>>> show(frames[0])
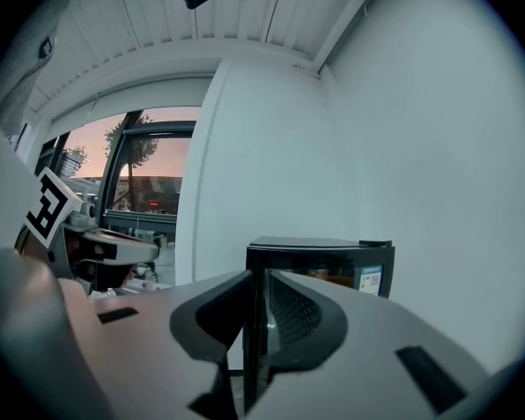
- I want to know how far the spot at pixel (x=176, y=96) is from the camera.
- Approximately 87.7 cm.
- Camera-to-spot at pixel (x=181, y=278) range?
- Approximately 58.3 cm.
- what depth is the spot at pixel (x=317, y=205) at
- Looks like 76.4 cm.
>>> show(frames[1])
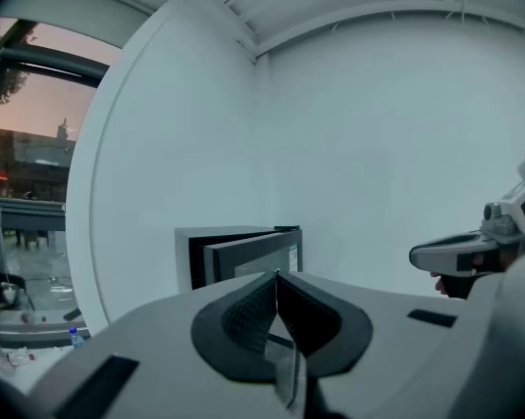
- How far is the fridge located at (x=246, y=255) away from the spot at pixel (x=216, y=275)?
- 7.7 cm or so.
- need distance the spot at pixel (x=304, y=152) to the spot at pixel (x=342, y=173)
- Close to 29.4 cm.
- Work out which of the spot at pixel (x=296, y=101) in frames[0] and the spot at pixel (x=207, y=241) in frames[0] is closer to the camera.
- It looks like the spot at pixel (x=207, y=241) in frames[0] is nearer.
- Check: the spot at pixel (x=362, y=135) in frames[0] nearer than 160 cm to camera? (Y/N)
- Y
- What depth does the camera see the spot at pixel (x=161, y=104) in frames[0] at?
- 84.5 cm from the camera.
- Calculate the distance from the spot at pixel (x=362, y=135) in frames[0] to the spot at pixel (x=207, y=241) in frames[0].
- Roughly 113.9 cm.
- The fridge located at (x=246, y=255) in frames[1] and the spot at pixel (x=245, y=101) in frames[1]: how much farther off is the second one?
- by 67.9 cm
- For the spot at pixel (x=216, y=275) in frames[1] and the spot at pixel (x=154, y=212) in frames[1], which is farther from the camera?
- I'd go with the spot at pixel (x=154, y=212) in frames[1].
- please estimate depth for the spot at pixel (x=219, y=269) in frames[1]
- Approximately 25.4 cm.
